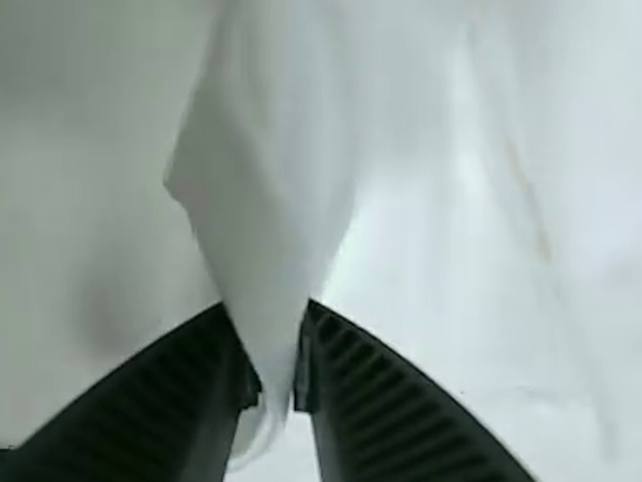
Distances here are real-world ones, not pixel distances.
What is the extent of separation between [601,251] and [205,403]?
101 mm

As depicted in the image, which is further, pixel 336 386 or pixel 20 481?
pixel 336 386

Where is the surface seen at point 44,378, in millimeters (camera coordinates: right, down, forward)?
(-70, 35, 192)

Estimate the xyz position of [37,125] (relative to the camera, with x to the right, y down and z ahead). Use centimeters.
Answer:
(-6.0, -2.5, 15.8)

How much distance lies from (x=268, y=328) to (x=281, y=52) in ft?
0.172

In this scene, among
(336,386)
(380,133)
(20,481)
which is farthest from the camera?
(380,133)

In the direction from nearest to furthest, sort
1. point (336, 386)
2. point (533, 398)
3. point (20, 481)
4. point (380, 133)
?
point (20, 481) < point (336, 386) < point (380, 133) < point (533, 398)

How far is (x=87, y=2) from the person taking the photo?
145 mm

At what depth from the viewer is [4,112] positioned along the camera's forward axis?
0.157 metres

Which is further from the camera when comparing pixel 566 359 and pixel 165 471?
pixel 566 359

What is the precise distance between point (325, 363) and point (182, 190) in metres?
0.062

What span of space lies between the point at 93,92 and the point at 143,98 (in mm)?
10

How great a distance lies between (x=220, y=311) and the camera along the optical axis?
5.10 inches

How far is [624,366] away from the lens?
180mm

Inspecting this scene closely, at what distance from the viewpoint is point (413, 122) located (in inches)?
6.00

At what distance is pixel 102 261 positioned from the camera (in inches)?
6.87

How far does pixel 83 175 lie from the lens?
164mm

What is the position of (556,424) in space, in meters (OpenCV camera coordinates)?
(0.059, 0.046, 0.190)

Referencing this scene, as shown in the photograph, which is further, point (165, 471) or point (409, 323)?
point (409, 323)

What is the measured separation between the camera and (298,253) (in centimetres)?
15.9

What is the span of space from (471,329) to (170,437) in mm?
97

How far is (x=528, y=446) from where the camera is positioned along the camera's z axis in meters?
0.194

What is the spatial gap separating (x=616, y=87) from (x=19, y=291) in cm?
14.1
